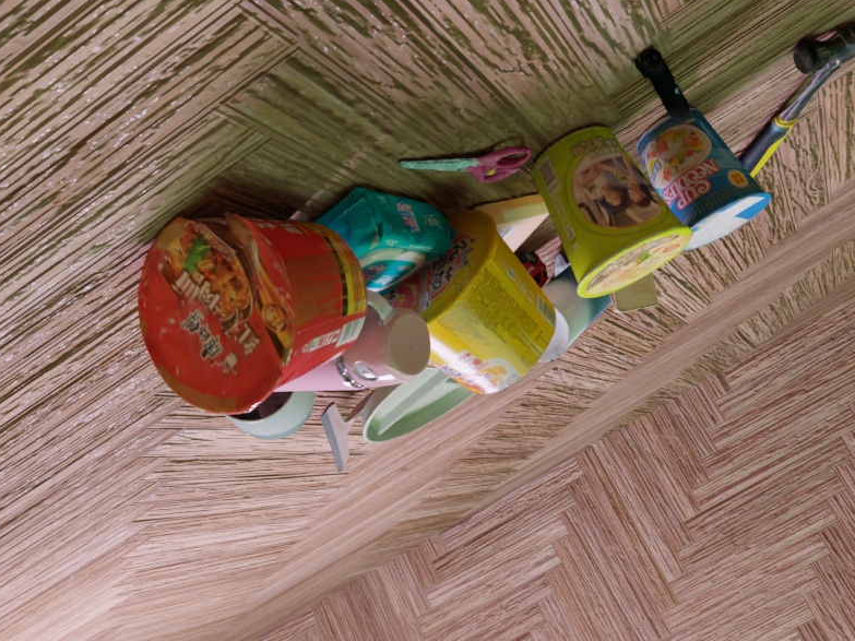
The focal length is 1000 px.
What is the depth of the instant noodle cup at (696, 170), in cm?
94.8
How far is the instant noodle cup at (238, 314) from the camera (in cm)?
70.9
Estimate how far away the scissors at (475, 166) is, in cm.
80.2
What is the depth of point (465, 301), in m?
0.816
